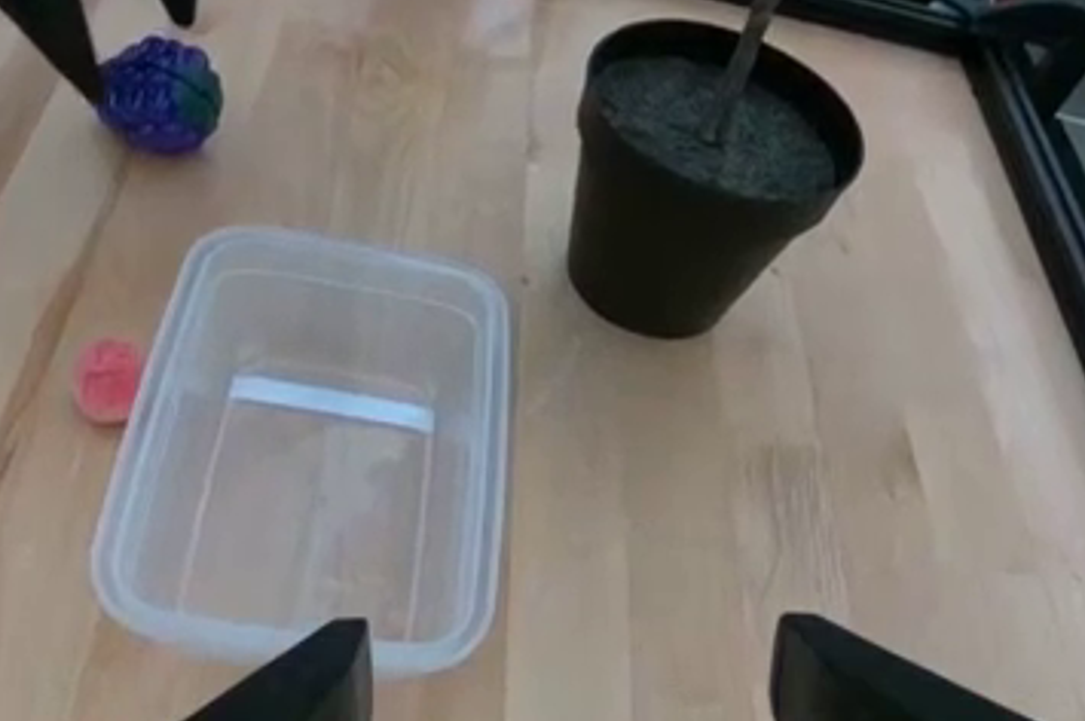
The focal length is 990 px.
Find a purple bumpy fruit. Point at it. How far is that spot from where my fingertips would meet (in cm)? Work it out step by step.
Where the fingertips would meet: at (568, 655), depth ≈ 10.9 cm
Purple bumpy fruit: at (160, 84), depth ≈ 43.1 cm
Forward = object depth - fingertip depth = 43.1 - 10.9 = 32.2 cm
Right of the fingertips ≈ -14.8 cm
Down from the fingertips ≈ -19.5 cm
Straight-line distance = sqrt(forward^2 + right^2 + down^2) = sqrt(32.2^2 + (-14.8)^2 + (-19.5)^2) = 40.4 cm
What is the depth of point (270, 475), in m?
0.377
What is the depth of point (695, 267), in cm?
41.4
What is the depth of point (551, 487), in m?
0.401
